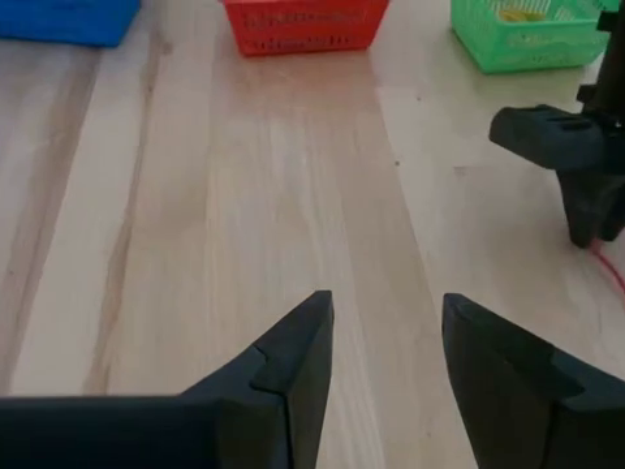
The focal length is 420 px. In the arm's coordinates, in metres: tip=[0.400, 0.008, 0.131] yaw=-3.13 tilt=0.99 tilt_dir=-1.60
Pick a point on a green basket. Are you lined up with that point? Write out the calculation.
Green basket: pixel (560, 41)
Spot straight below the gripper: (353, 426)
Gap right in the picture ≈ 0.189 m
Gap up in the picture ≈ 0.319 m
Picture right, in the arm's axes = (cos(yaw), sin(yaw)) = (cos(-3.13), sin(-3.13)) = (-1.000, -0.012)
Picture up, in the arm's axes = (-sin(yaw), cos(yaw)) = (0.012, -1.000)
Move = gap right × picture right + gap up × picture up = 0.189 × (-1.000, -0.012) + 0.319 × (0.012, -1.000) = (-0.185, -0.321) m
Goal = tip + move = (0.400, 0.008) + (-0.185, -0.321) = (0.215, -0.313) m
Distance to move = √((-0.185)² + (-0.321)²) = 0.370 m
Lined up (within 0.02 m)? 0.370 ≥ 0.02, so no
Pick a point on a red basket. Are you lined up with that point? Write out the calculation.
Red basket: pixel (279, 26)
Spot straight below the gripper: (353, 426)
Gap right in the picture ≈ -0.065 m
Gap up in the picture ≈ 0.310 m
Picture right, in the arm's axes = (cos(yaw), sin(yaw)) = (cos(-3.13), sin(-3.13)) = (-1.000, -0.012)
Picture up, in the arm's axes = (-sin(yaw), cos(yaw)) = (0.012, -1.000)
Move = gap right × picture right + gap up × picture up = -0.065 × (-1.000, -0.012) + 0.310 × (0.012, -1.000) = (0.069, -0.309) m
Goal = tip + move = (0.400, 0.008) + (0.069, -0.309) = (0.469, -0.301) m
Distance to move = √(0.069² + (-0.309)²) = 0.317 m
Lined up (within 0.02 m)? 0.317 ≥ 0.02, so no
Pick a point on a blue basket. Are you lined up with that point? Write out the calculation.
Blue basket: pixel (77, 21)
Spot straight below the gripper: (353, 426)
Gap right in the picture ≈ -0.232 m
Gap up in the picture ≈ 0.301 m
Picture right, in the arm's axes = (cos(yaw), sin(yaw)) = (cos(-3.13), sin(-3.13)) = (-1.000, -0.012)
Picture up, in the arm's axes = (-sin(yaw), cos(yaw)) = (0.012, -1.000)
Move = gap right × picture right + gap up × picture up = -0.232 × (-1.000, -0.012) + 0.301 × (0.012, -1.000) = (0.236, -0.298) m
Goal = tip + move = (0.400, 0.008) + (0.236, -0.298) = (0.636, -0.290) m
Distance to move = √(0.236² + (-0.298)²) = 0.380 m
Lined up (within 0.02 m)? 0.380 ≥ 0.02, so no
